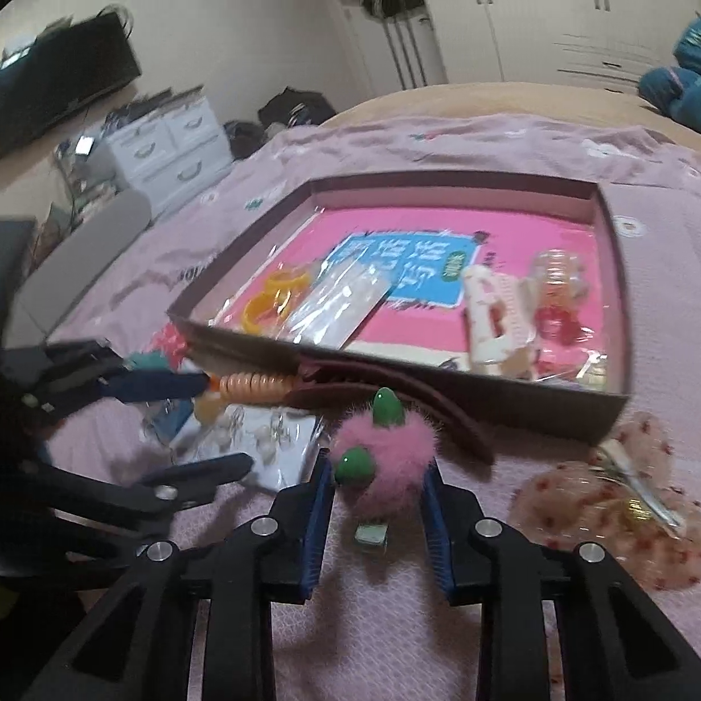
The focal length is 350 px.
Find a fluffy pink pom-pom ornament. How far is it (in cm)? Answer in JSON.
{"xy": [383, 451], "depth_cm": 10.5}
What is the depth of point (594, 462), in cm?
10.8
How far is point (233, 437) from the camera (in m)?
0.186
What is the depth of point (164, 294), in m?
0.343
